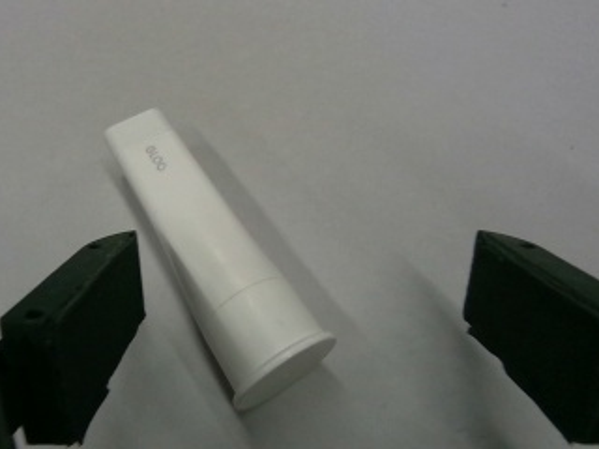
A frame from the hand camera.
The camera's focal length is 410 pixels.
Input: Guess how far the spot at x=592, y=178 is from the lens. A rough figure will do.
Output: 5 in
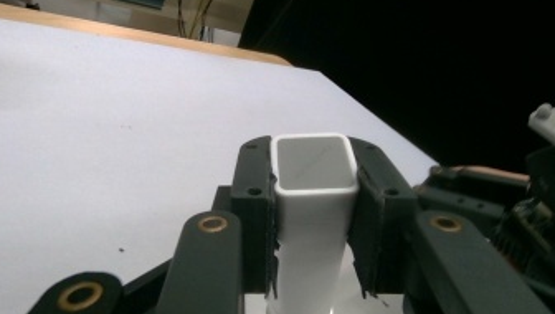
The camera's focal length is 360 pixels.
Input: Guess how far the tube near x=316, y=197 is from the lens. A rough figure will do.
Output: 3 in
